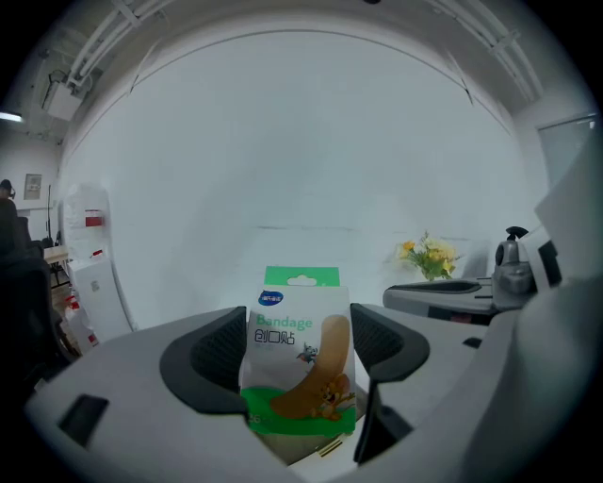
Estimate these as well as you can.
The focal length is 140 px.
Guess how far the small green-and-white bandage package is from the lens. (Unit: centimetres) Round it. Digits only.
7
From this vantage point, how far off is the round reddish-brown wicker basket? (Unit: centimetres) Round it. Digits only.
no round reddish-brown wicker basket visible
